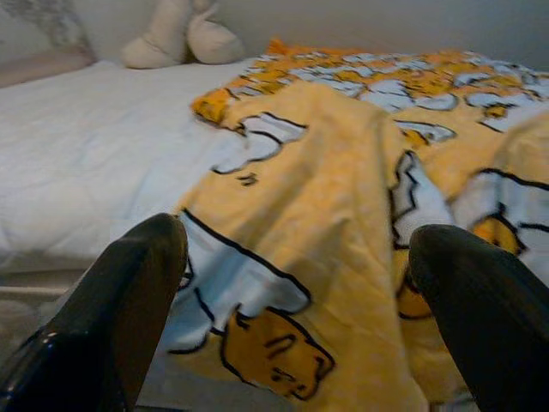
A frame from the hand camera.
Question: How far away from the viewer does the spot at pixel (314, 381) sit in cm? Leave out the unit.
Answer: 37.1

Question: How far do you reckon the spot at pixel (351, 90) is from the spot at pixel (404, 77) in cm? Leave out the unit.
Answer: 17.2

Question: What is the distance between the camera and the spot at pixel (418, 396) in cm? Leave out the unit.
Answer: 32.2

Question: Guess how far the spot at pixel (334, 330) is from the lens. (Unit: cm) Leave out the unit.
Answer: 34.7

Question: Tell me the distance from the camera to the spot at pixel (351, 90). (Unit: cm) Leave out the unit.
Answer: 77.1

